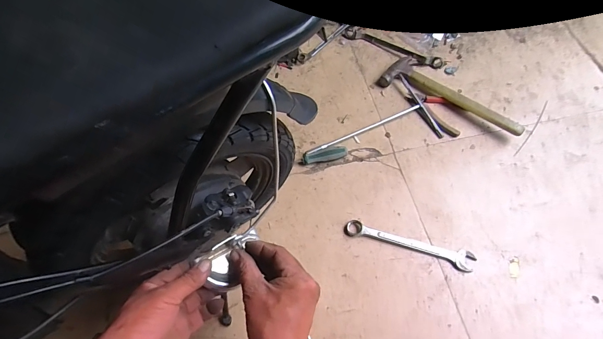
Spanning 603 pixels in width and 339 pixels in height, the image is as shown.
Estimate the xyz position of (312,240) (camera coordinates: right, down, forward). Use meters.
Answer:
(0.021, 0.137, 0.622)

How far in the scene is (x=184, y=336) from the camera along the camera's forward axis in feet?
1.230

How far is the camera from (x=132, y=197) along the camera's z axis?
1.024 feet

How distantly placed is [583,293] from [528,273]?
96mm

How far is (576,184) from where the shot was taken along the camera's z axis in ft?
2.188

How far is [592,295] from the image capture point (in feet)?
1.899

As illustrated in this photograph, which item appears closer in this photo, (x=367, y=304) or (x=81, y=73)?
(x=81, y=73)

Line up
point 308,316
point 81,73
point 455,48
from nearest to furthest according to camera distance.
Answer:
1. point 81,73
2. point 308,316
3. point 455,48

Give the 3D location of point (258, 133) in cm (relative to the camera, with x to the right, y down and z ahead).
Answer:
(-4.9, -4.2, 37.2)

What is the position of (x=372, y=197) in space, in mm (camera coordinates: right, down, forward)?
(145, 57, 658)

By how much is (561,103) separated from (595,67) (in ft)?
0.552

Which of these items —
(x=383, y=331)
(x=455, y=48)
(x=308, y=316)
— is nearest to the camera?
(x=308, y=316)

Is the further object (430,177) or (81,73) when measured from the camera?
(430,177)

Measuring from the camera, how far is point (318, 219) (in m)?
0.638

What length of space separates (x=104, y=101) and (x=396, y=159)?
609mm

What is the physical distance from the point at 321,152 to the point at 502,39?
60.6 centimetres

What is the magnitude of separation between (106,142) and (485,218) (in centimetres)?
66.8

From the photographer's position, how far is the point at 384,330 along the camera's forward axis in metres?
0.553

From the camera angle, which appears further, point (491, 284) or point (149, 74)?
point (491, 284)

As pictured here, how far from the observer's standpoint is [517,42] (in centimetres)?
84.6

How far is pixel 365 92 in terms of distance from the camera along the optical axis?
2.559 feet

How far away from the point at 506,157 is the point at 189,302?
68.4 centimetres

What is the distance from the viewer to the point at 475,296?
576 millimetres
